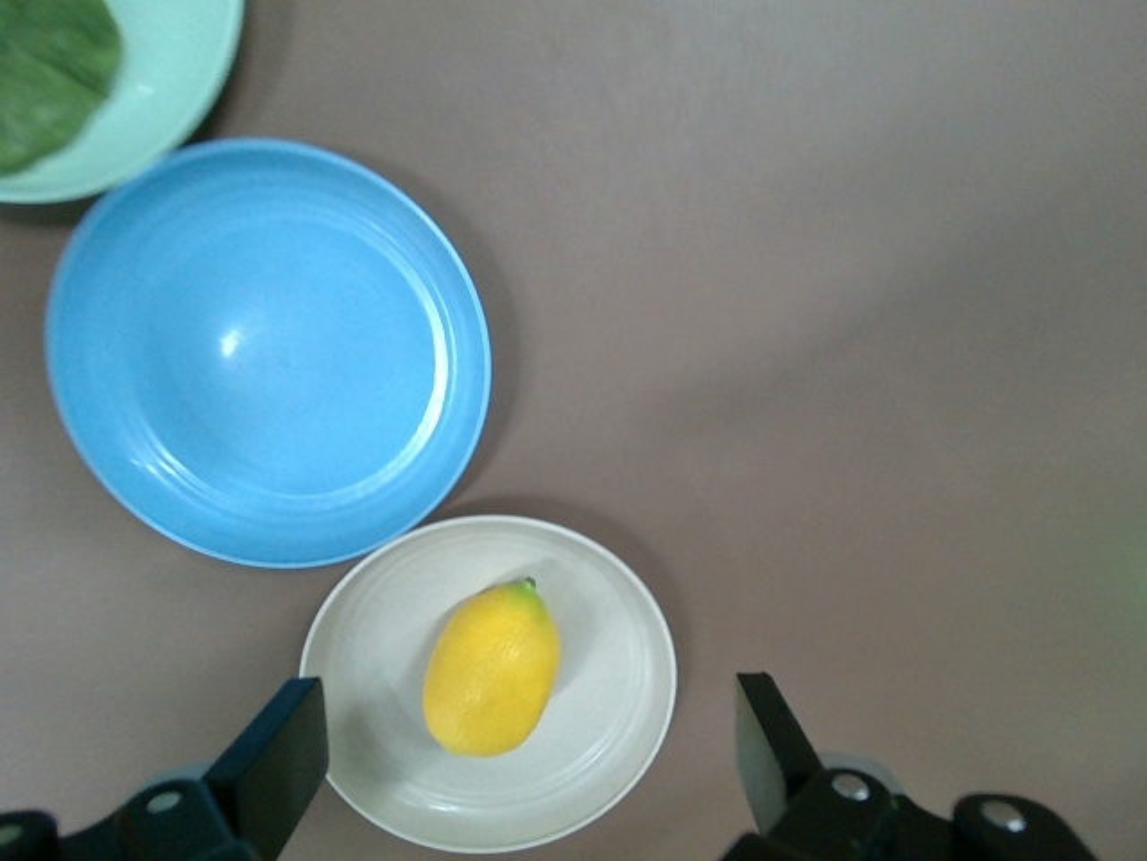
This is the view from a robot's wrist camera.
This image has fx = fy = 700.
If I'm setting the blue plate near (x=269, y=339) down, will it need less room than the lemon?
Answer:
No
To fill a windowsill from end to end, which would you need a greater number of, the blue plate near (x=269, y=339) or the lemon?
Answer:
The lemon
